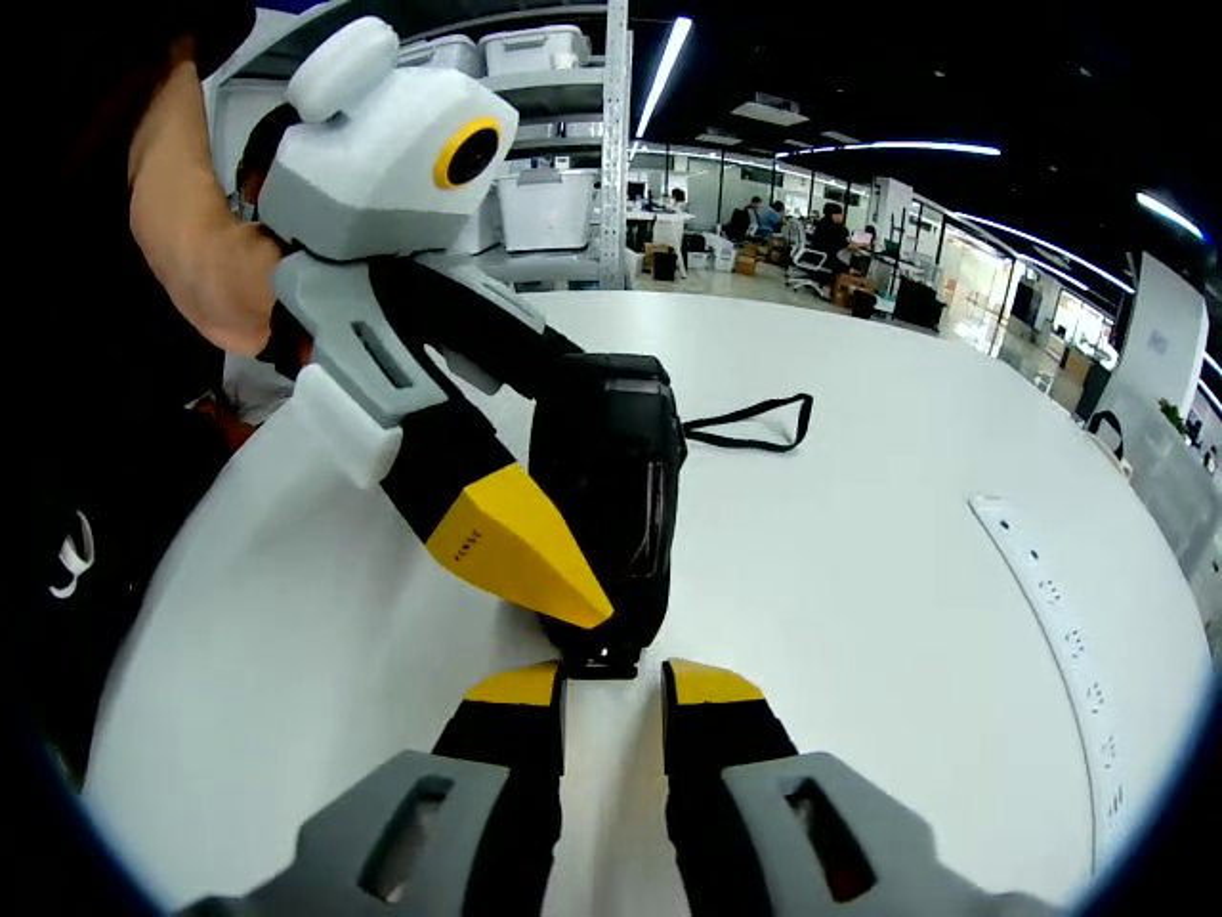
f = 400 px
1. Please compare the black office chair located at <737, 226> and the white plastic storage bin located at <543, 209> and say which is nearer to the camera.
white plastic storage bin
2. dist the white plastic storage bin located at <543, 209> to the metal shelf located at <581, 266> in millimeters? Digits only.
276
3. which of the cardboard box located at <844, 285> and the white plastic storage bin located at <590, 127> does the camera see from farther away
cardboard box
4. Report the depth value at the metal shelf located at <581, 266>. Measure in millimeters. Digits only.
981
